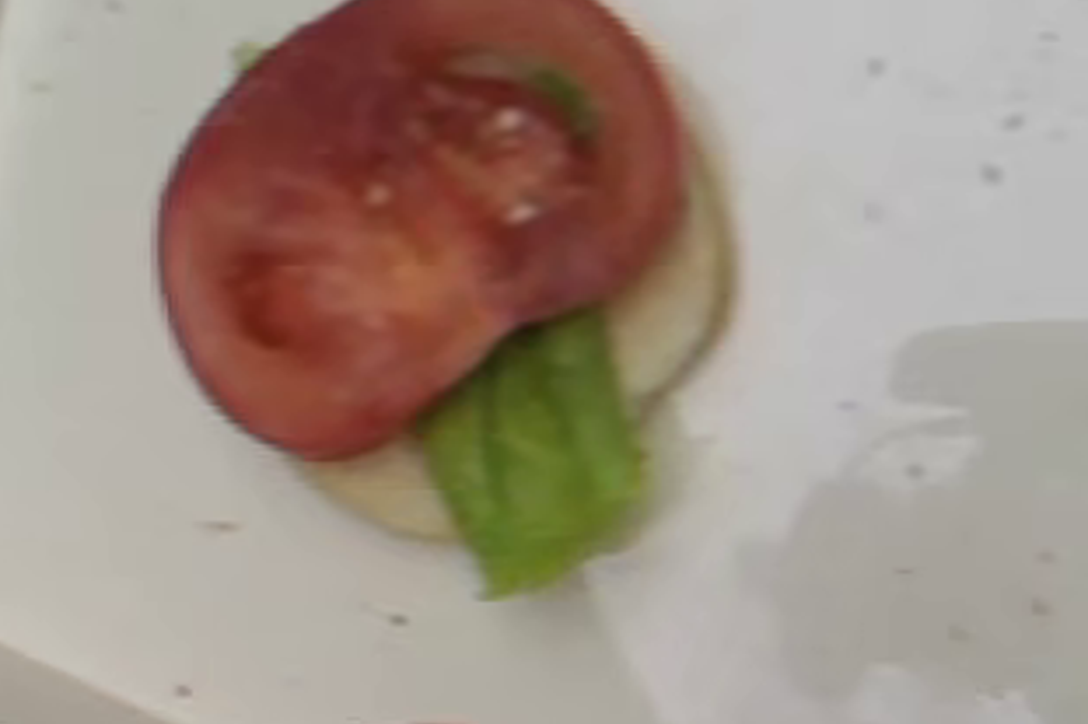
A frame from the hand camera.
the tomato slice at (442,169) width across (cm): 5.9
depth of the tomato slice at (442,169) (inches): 10.6
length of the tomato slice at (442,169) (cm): 8.8
